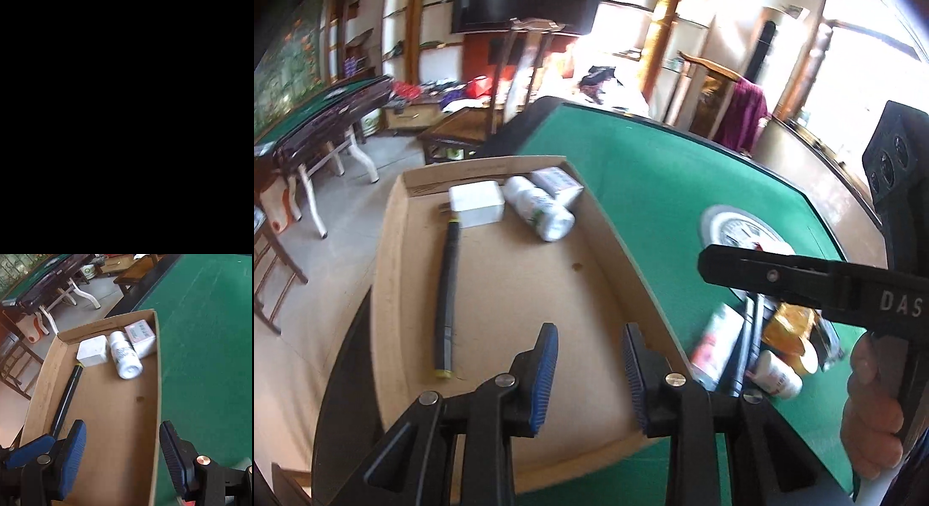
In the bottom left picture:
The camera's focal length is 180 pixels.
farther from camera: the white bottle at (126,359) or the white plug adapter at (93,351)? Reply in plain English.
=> Out of the white bottle at (126,359) and the white plug adapter at (93,351), the one further from the camera is the white plug adapter.
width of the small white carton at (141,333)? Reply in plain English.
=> Measured across, the small white carton at (141,333) comes to 3.5 cm.
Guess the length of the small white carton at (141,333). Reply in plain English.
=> Judging from the image, the small white carton at (141,333) is about 5.2 cm long.
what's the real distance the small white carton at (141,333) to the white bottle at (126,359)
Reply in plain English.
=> distance from the small white carton at (141,333) to the white bottle at (126,359) is roughly 4.6 cm
